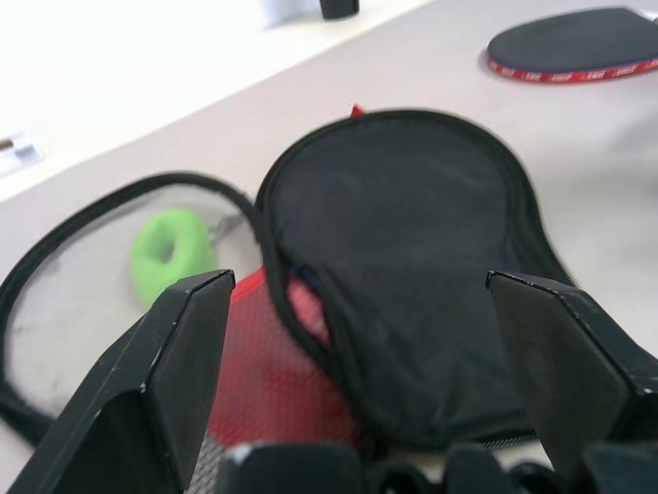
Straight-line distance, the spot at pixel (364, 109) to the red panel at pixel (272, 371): 27.8 centimetres.
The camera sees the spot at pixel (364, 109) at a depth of 38.4 centimetres.
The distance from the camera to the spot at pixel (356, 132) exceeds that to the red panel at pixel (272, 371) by 14.0 centimetres.
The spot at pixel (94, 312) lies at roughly 25.5 centimetres from the camera.
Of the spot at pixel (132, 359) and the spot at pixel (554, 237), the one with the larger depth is the spot at pixel (554, 237).
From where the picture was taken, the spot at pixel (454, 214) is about 24.2 centimetres away.
